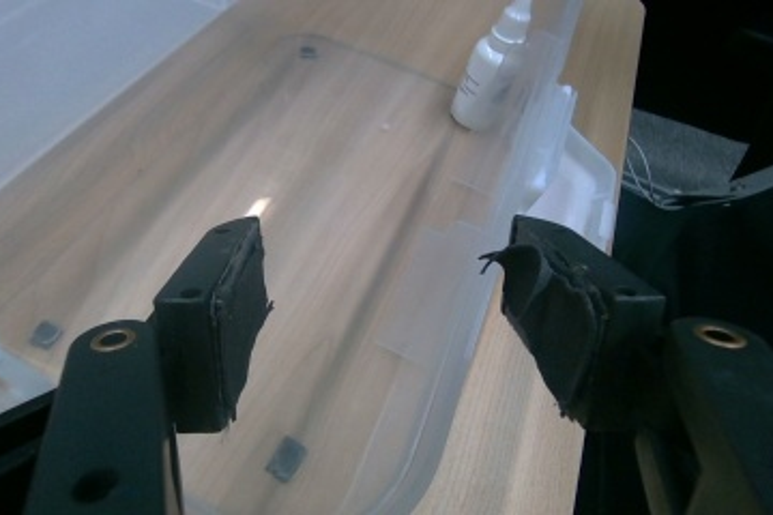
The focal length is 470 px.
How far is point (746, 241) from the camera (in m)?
0.258
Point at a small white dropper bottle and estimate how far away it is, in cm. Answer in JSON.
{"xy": [492, 67], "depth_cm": 27.7}
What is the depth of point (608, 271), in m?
0.082
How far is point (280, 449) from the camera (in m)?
0.191
